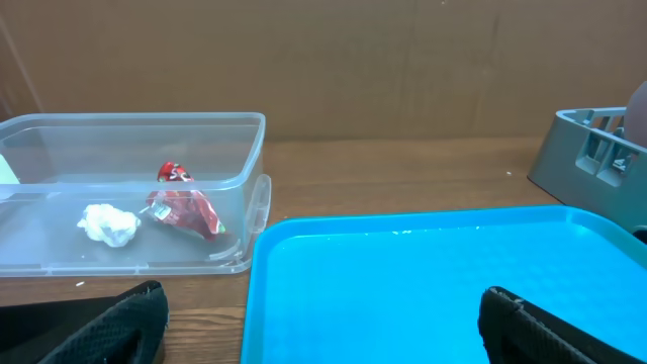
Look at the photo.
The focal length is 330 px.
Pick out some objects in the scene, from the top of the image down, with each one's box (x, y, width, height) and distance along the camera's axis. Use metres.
- gray plastic basket: [529, 107, 118, 127]; 0.418 m
- clear plastic container: [0, 113, 271, 163]; 0.444 m
- red snack wrapper: [146, 162, 79, 79]; 0.286 m
- crumpled white paper: [77, 204, 64, 44]; 0.293 m
- blue plastic tray: [242, 206, 405, 158]; 0.310 m

